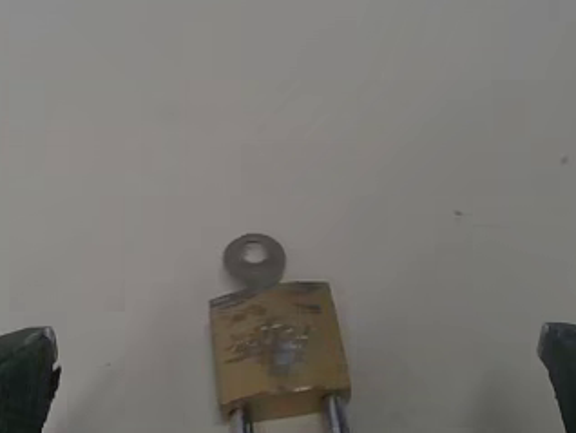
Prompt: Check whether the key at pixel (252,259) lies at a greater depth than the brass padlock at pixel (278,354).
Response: Yes

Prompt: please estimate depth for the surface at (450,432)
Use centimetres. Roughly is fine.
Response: 12 centimetres

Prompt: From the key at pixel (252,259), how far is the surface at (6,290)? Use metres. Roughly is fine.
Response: 0.05 metres

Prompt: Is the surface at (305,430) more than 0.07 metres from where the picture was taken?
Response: Yes

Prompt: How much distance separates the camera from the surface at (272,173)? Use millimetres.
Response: 162 millimetres

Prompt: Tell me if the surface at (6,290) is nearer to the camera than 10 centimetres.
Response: No

